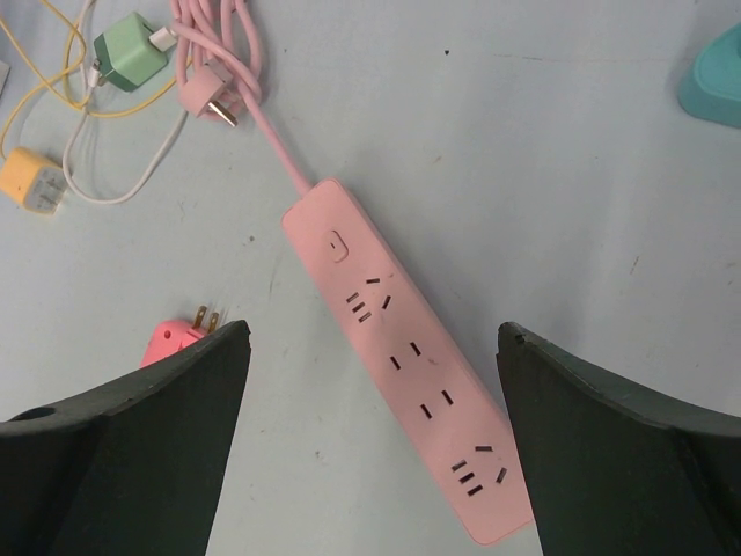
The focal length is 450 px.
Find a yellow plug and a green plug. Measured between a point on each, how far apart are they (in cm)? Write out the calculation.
Yellow plug: pixel (31, 180), depth ≈ 35.5 cm
Green plug: pixel (130, 58), depth ≈ 34.0 cm
Offset across the image ≈ 12.4 cm
Depth offset = 35.5 - 34.0 = 1.5 cm
Distance = sqrt(offset across the image^2 + depth offset^2) = sqrt(12.4^2 + 1.5^2) = 12.5 cm
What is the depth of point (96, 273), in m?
0.352
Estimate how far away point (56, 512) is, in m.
0.063
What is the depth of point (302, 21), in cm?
31.8
